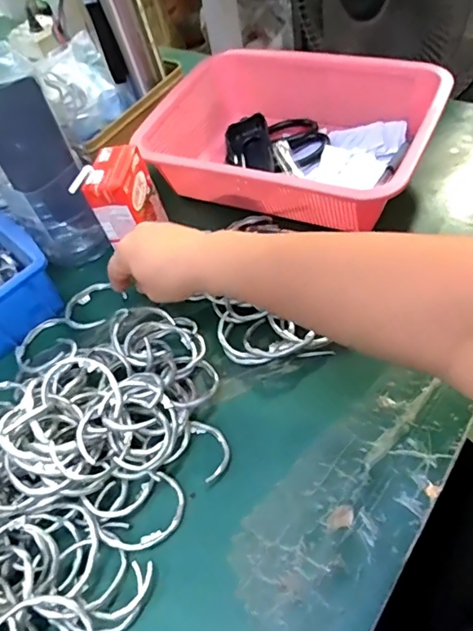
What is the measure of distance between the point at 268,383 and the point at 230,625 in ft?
0.588

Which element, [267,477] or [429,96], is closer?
[267,477]

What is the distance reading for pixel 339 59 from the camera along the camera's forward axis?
0.559 m

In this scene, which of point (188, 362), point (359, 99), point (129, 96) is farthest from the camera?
point (129, 96)

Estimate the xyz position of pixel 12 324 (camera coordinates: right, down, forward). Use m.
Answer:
(-0.219, 0.008, 0.485)

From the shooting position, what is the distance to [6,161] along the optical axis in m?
0.500

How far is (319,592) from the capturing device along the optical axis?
327 millimetres

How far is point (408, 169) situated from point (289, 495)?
29.0 cm

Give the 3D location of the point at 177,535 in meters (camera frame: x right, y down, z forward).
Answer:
(-0.043, 0.160, 0.359)

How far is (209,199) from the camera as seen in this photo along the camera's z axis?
1.831ft

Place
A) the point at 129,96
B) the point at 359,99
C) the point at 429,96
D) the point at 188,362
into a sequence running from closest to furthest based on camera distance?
the point at 188,362, the point at 429,96, the point at 359,99, the point at 129,96

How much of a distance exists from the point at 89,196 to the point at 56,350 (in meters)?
0.155

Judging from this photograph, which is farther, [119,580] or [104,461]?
[104,461]

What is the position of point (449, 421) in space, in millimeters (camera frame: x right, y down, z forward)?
(163, 81, 378)

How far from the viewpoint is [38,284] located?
0.486 m

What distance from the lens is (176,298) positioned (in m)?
0.411

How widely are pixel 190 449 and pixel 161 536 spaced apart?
2.72 inches

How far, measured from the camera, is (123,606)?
338 millimetres

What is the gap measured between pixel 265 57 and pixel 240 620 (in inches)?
22.42

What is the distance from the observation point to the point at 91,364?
37.9 centimetres

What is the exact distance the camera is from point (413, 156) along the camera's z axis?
441 mm

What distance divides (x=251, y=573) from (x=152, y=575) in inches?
2.73

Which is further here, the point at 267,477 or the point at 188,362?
the point at 188,362
